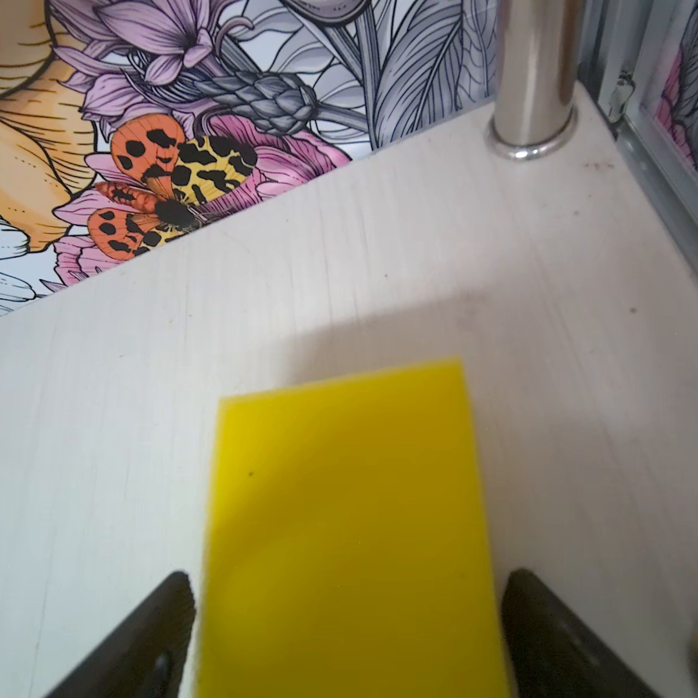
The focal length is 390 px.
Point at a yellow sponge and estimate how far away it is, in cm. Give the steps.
Location: (344, 496)
Edges: (207, 529), (487, 529)
Size in pixels = 487 − 207 = 280 px
Actual size ≈ 6.9 cm
Distance = focal length × actual size / size in pixels = 390 × 6.9 / 280 = 9.6 cm
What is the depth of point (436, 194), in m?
0.162
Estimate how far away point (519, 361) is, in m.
0.127
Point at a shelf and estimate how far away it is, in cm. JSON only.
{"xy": [71, 471], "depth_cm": 17.8}
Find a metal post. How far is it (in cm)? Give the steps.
Location: (533, 79)
Edges: (498, 76), (575, 82)
Size in pixels = √((575 − 498)² + (82 − 76)²) = 77 px
Actual size ≈ 2.5 cm
Distance = focal length × actual size / size in pixels = 390 × 2.5 / 77 = 12.7 cm
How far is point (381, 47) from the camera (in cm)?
23.8
